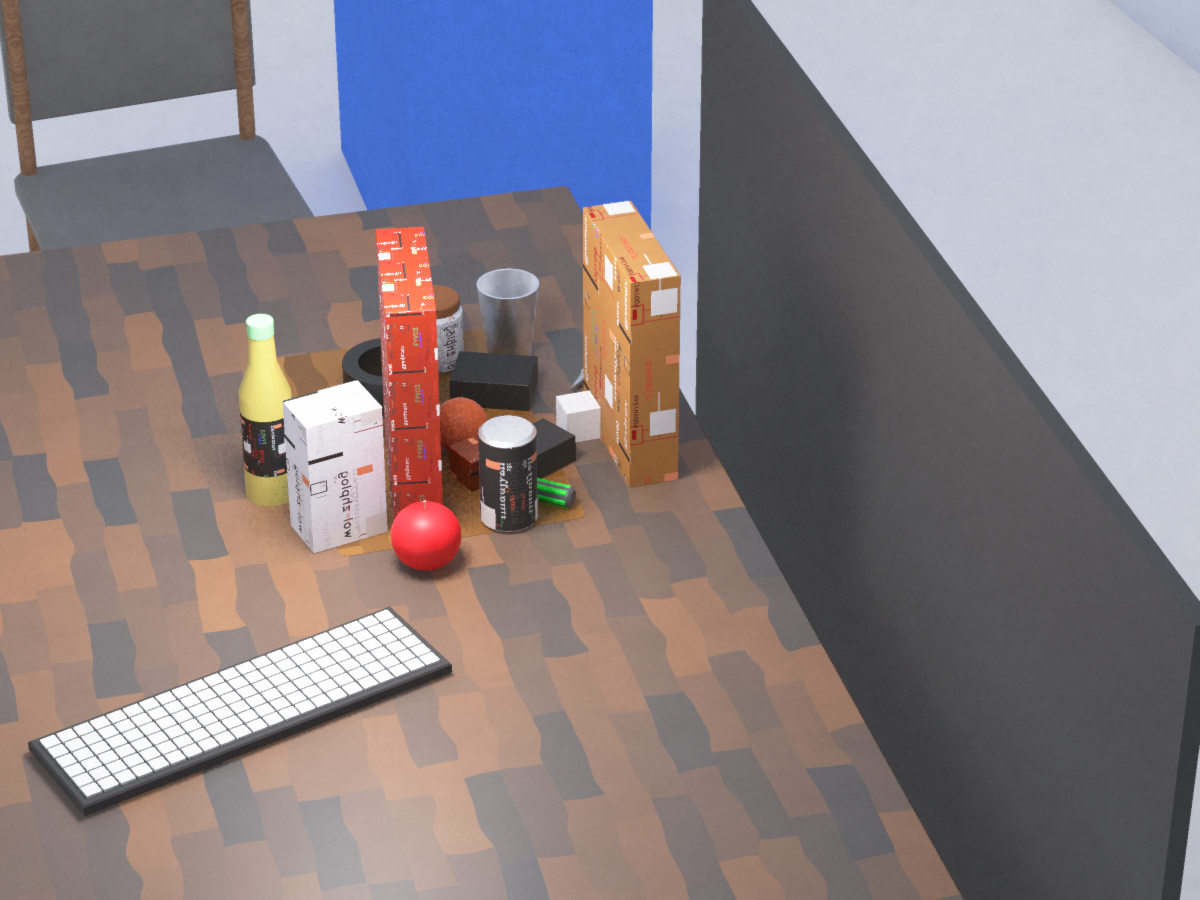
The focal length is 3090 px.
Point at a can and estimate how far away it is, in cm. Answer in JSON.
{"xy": [508, 474], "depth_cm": 349.1}
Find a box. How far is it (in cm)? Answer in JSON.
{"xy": [335, 466], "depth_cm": 345.8}
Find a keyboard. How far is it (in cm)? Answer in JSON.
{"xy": [237, 710], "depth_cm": 322.7}
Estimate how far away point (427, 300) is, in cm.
339.3
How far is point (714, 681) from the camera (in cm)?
329.7
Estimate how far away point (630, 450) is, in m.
3.591
